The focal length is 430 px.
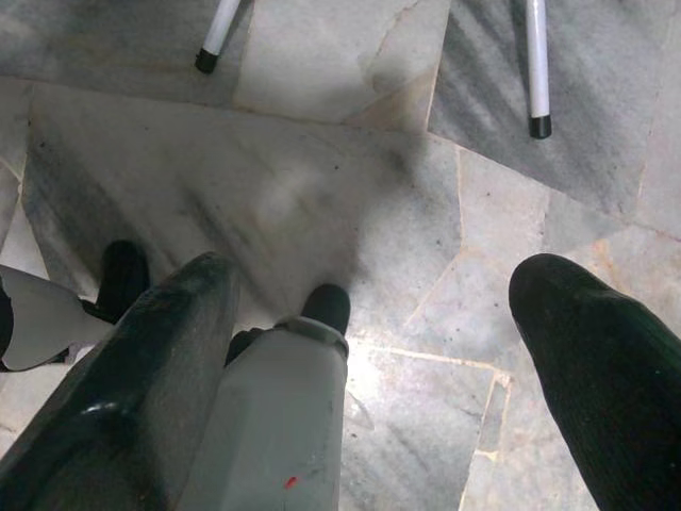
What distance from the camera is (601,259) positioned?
640 mm

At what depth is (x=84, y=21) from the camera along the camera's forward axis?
2.215 feet

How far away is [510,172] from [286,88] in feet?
1.187

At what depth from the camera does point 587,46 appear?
643mm

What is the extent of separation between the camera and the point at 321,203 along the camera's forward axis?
25.49 inches

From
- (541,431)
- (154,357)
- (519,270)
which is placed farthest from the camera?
(541,431)

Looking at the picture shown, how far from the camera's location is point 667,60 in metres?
0.641

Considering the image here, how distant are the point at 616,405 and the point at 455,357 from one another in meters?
0.597

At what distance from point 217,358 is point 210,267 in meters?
0.019

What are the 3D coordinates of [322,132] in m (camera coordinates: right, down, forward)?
(-0.026, -0.184, 0.651)

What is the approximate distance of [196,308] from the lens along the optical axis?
2.83 inches

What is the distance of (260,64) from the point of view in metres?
0.658

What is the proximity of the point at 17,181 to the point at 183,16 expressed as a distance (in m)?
0.367

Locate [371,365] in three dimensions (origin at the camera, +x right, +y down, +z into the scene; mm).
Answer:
(47, 166, 637)

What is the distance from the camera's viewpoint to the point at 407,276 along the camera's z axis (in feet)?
2.099

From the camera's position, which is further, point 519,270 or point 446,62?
point 446,62

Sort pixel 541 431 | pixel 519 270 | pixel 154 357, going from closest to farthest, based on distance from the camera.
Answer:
pixel 154 357 < pixel 519 270 < pixel 541 431

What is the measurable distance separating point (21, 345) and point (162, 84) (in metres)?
0.465

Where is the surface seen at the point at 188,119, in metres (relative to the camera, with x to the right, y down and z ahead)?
(-0.233, -0.207, 0.660)

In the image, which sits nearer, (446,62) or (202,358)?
(202,358)

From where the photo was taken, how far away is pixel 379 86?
65.0 centimetres

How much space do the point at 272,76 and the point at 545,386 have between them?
660 mm

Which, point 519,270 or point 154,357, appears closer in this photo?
point 154,357
